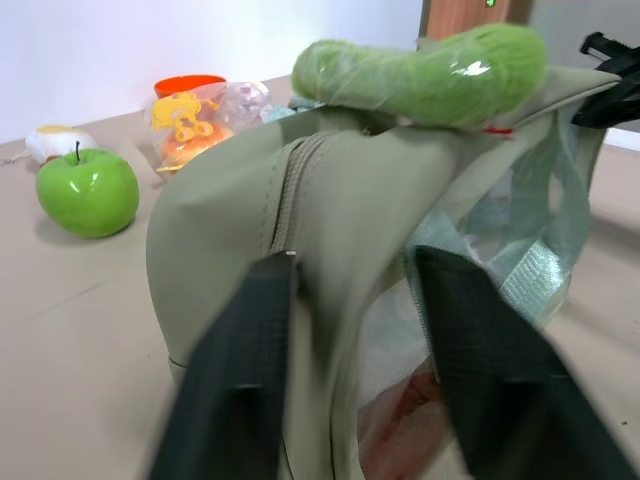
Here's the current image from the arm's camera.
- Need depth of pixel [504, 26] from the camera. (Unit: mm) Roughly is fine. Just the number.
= 110
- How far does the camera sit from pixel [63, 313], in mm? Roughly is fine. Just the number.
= 265
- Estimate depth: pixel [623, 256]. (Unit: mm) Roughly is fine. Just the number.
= 332
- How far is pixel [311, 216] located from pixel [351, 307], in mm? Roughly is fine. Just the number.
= 28
